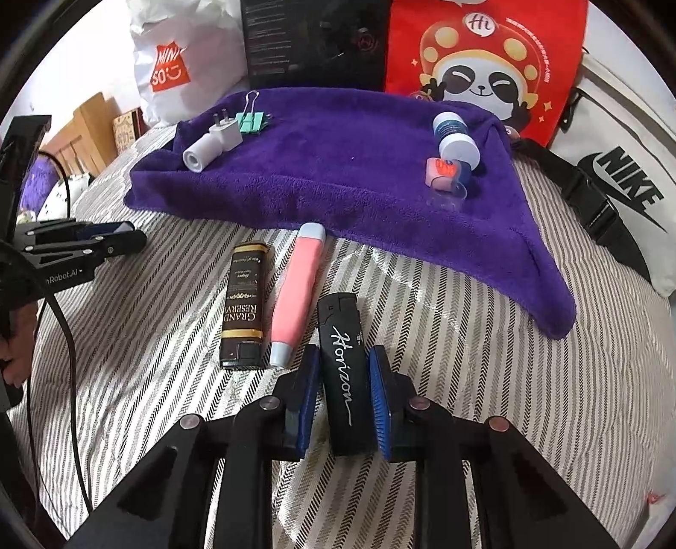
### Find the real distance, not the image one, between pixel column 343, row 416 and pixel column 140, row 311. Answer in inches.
My estimate is 5.8 inches.

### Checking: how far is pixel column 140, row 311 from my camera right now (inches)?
Roughly 5.5 inches from the viewpoint.

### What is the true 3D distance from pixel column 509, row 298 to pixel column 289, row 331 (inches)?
My estimate is 5.2 inches.

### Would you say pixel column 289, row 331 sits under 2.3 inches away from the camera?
no

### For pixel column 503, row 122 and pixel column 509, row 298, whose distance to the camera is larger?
Pixel column 503, row 122 is further.

